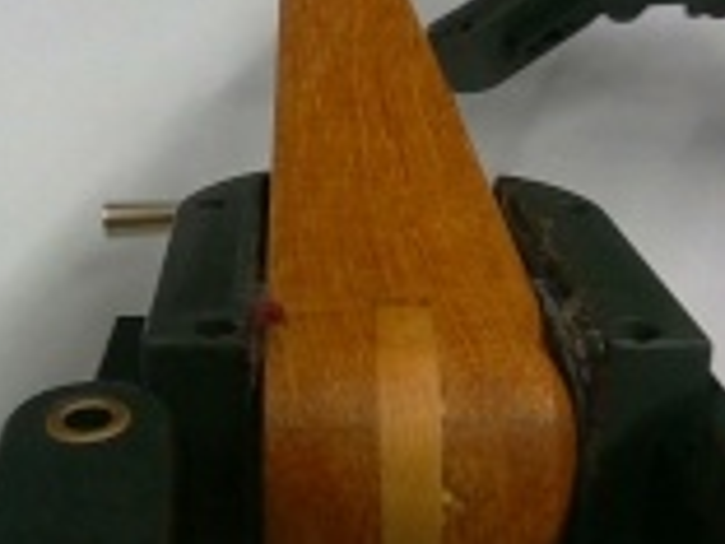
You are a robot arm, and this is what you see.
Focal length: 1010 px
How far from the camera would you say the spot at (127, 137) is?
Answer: 30.5 centimeters
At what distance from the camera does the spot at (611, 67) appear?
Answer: 37.5 centimeters
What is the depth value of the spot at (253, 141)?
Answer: 31.6 centimeters
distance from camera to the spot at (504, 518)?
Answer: 7.3 centimeters
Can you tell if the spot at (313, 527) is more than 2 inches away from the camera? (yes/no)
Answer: yes
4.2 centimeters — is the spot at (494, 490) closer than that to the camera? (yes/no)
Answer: no
